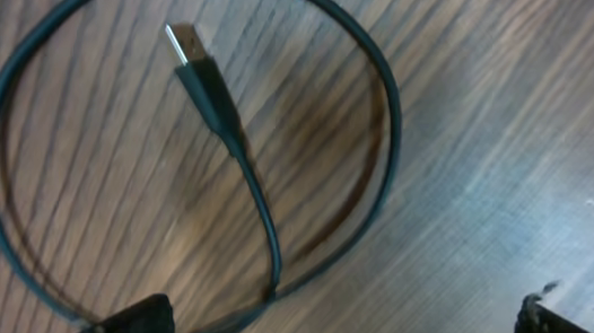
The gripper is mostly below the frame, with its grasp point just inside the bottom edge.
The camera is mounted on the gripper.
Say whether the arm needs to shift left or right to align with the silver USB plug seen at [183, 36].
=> Hmm, left.
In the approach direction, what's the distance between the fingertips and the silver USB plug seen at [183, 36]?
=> 7.1 centimeters more.
